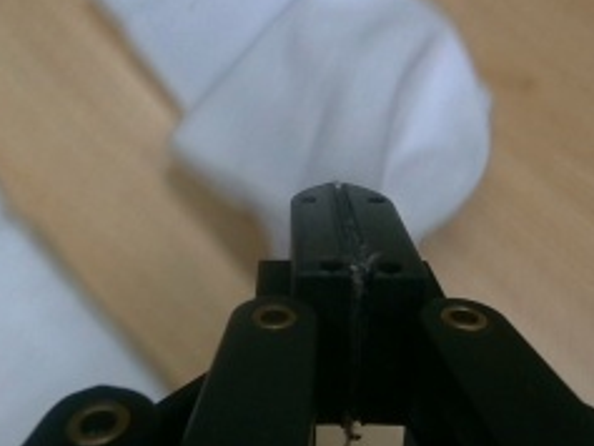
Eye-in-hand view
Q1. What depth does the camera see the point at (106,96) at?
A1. It's 16.1 centimeters away.

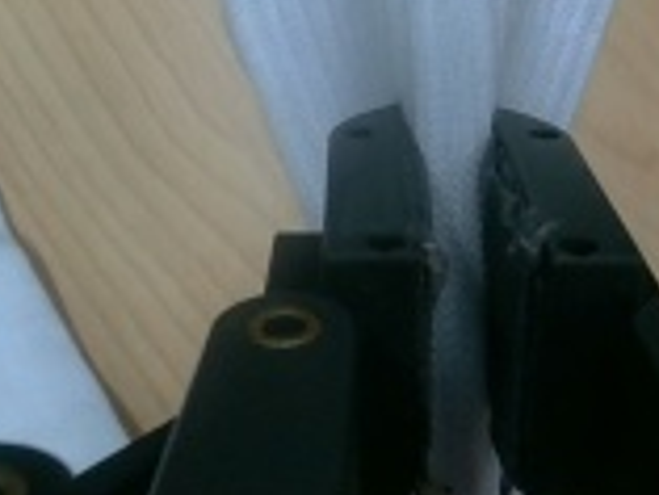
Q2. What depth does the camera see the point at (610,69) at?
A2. It's 25.6 centimeters away.

